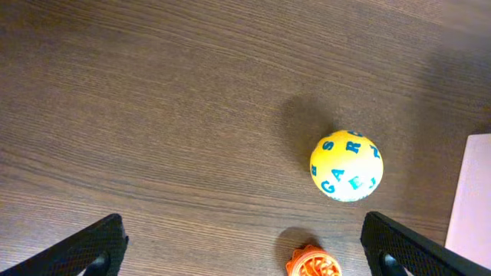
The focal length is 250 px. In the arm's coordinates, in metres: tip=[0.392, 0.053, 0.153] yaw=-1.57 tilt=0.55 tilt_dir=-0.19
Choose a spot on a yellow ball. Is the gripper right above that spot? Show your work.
Yellow ball: pixel (347, 163)
Going straight down, the gripper lands at: (226, 184)
Gap right in the picture ≈ 0.100 m
Gap up in the picture ≈ 0.023 m
Picture right, in the arm's axes = (cos(yaw), sin(yaw)) = (cos(-1.57), sin(-1.57)) = (0.001, -1.000)
Picture up, in the arm's axes = (-sin(yaw), cos(yaw)) = (1.000, 0.001)
Move = gap right * picture right + gap up * picture up = 0.100 * (0.001, -1.000) + 0.023 * (1.000, 0.001) = (0.023, -0.100) m
Target = tip + move = (0.392, 0.053) + (0.023, -0.100) = (0.415, -0.047) m
Length of the move = sqrt(0.023^2 + (-0.100)^2) = 0.103 m
Lined up (within 0.02 m)? 0.103 >= 0.02, so no
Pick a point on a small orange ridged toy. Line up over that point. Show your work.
Small orange ridged toy: pixel (312, 263)
Going straight down, the gripper lands at: (226, 184)
Gap right in the picture ≈ 0.085 m
Gap up in the picture ≈ -0.074 m
Picture right, in the arm's axes = (cos(yaw), sin(yaw)) = (cos(-1.57), sin(-1.57)) = (0.001, -1.000)
Picture up, in the arm's axes = (-sin(yaw), cos(yaw)) = (1.000, 0.001)
Move = gap right * picture right + gap up * picture up = 0.085 * (0.001, -1.000) + (-0.074) * (1.000, 0.001) = (-0.074, -0.085) m
Target = tip + move = (0.392, 0.053) + (-0.074, -0.085) = (0.318, -0.032) m
Length of the move = sqrt((-0.074)^2 + (-0.085)^2) = 0.113 m
Lined up to begin with (within 0.02 m)? 0.113 >= 0.02, so no
